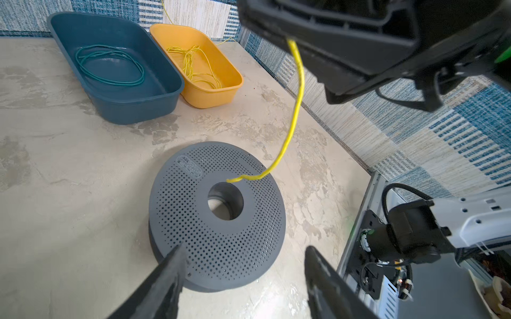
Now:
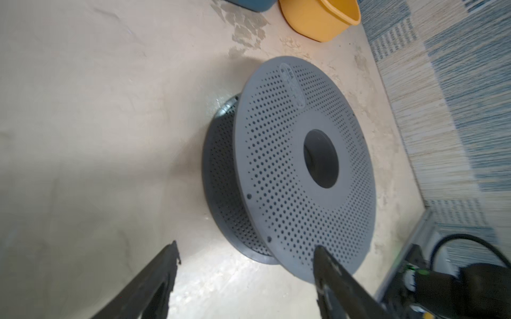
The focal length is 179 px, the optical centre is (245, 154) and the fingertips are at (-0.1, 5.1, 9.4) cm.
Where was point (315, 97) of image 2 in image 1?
[210, 162]
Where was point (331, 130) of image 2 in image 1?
[230, 177]
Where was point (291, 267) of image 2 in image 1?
[222, 286]
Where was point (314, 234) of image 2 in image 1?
[228, 255]
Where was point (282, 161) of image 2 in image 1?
[190, 220]
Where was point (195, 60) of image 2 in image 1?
[127, 175]
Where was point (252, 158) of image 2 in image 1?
[168, 233]
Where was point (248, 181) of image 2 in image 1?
[169, 249]
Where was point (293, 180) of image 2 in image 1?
[202, 228]
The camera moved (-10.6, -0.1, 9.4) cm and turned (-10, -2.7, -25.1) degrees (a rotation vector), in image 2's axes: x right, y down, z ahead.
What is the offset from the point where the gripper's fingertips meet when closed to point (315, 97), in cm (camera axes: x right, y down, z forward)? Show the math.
Same point in image 1: (210, 162)
Lens distortion: small
Corrected for the turn = (210, 162) rotated by (10, 2.7, 25.1) degrees = (225, 118)
Parallax in x = 225 - 315 = -90 px
Pixels from centre = 225 - 245 = -20 px
Depth = (focal length * move right - pixels from centre * move ahead) / parallax = (179 * (-10.6) - (-20) * 9.4) / (-90) = (-1897.4 - (-188)) / (-90) = -1709.4 / (-90) = 19.0 cm
Right of the camera ~ 7.5 cm
Down from the camera ~ -5.7 cm
From the fingertips = (right, down, depth) - fingertips = (7.5, -5.7, 19.0) - (-0.1, 5.1, 9.4) = (7.6, -10.8, 9.6) cm
Between the fingers? no
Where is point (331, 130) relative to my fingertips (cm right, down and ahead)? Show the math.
Same point in image 1: (230, 177)
Lens distortion: small
Corrected for the turn = (230, 177) rotated by (10, 2.7, 25.1) degrees = (237, 140)
Parallax in x = 237 - 331 = -94 px
Pixels from centre = 237 - 245 = -8 px
Depth = (focal length * move right - pixels from centre * move ahead) / parallax = (179 * (-10.6) - (-8) * 9.4) / (-94) = (-1897.4 - (-75.2)) / (-94) = -1822.2 / (-94) = 19.4 cm
Right of the camera ~ 9.3 cm
Down from the camera ~ -2.4 cm
From the fingertips = (right, down, depth) - fingertips = (9.3, -2.4, 19.4) - (-0.1, 5.1, 9.4) = (9.4, -7.5, 10.0) cm
Between the fingers? no
